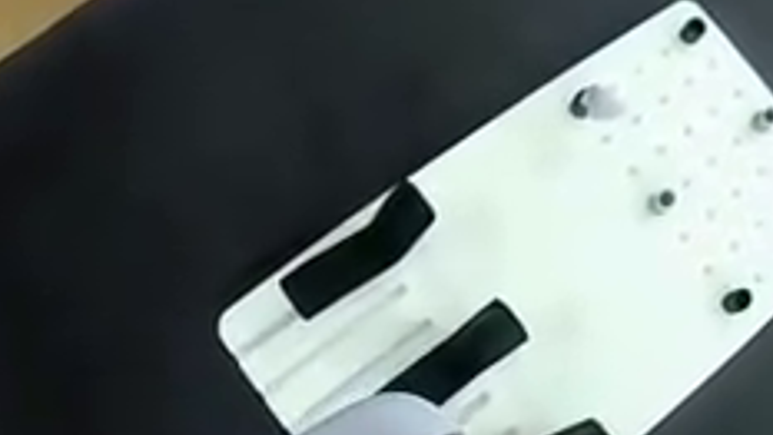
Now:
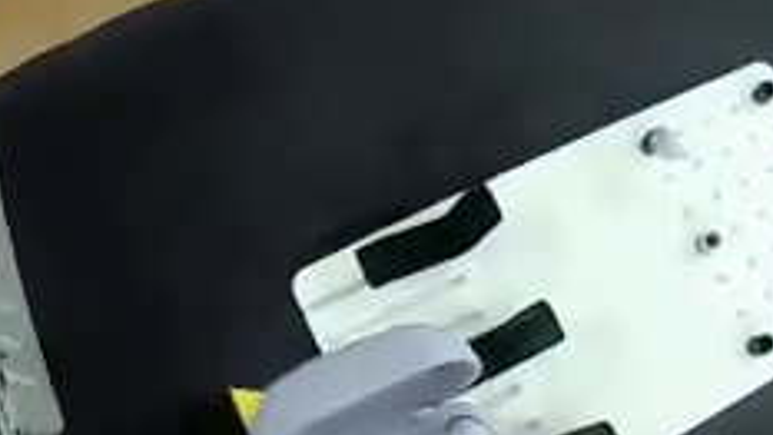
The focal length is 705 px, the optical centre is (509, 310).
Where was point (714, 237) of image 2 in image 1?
[667, 194]
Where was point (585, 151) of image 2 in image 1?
[512, 124]
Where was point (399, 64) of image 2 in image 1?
[294, 65]
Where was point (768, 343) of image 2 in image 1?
[744, 297]
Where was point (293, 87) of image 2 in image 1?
[183, 111]
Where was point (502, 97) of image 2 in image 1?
[412, 81]
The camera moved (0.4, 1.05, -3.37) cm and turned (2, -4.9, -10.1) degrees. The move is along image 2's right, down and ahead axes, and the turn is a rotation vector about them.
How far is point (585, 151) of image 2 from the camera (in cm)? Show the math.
Match in image 1: (512, 124)
Lens distortion: small
Without the rotation = (512, 124) rotated by (-2, 4.9, 10.1) degrees = (602, 158)
Shift in x = 602 - 585 = 17 px
Pixels from centre = 602 - 509 = 93 px
Depth = (focal length * move right - pixels from centre * move ahead) / shift = (705 * 0.4 - 93 * (-3.37)) / 17 = (282 - (-313.41)) / 17 = 595.41 / 17 = 35.0 cm
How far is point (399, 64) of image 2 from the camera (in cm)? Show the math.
Match in image 1: (294, 65)
Lens distortion: too large to triangulate
Estimated depth: about 36.4 cm
